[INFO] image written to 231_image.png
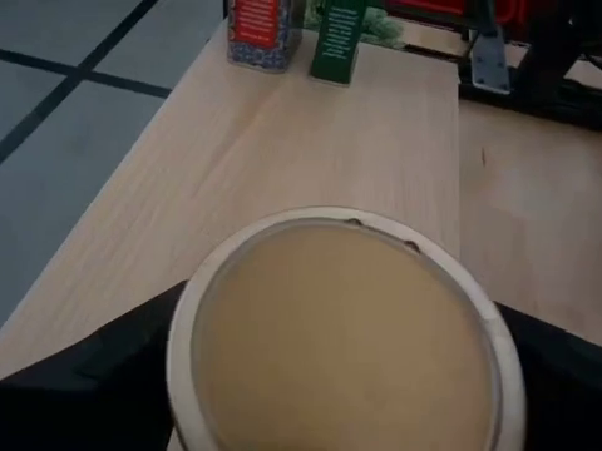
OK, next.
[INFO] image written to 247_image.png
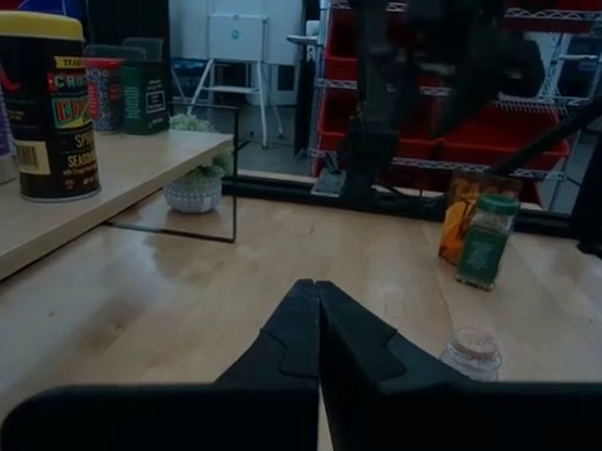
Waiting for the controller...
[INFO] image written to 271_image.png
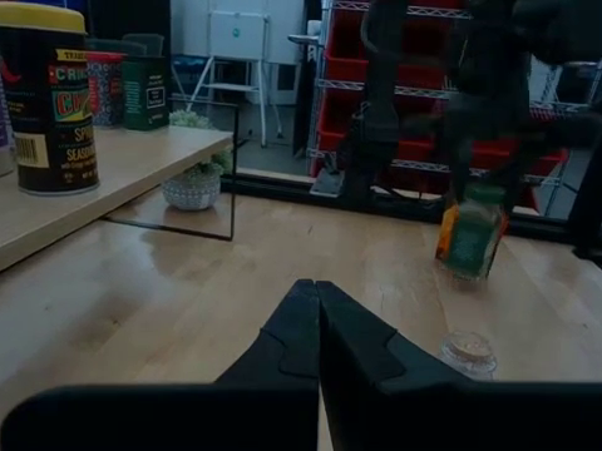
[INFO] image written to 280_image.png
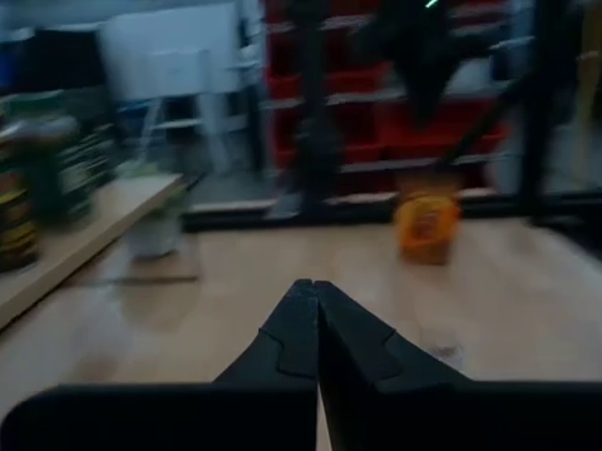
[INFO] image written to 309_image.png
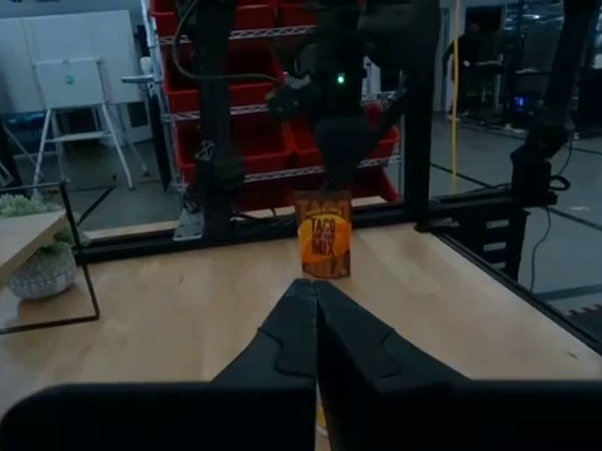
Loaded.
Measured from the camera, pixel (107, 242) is 73.1 cm away.
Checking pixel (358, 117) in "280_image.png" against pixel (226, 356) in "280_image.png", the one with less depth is pixel (226, 356) in "280_image.png".
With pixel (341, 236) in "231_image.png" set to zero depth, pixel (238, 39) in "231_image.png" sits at 19.9 cm.
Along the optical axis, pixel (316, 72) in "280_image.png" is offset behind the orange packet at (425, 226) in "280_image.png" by 12.0 cm.
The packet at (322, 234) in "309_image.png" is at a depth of 55.4 cm.
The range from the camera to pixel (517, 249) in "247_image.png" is 61.8 cm.
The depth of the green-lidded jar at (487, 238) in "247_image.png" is 47.5 cm.
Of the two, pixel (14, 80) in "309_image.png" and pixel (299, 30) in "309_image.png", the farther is pixel (14, 80) in "309_image.png".
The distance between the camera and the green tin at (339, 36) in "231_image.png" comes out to 27.9 cm.
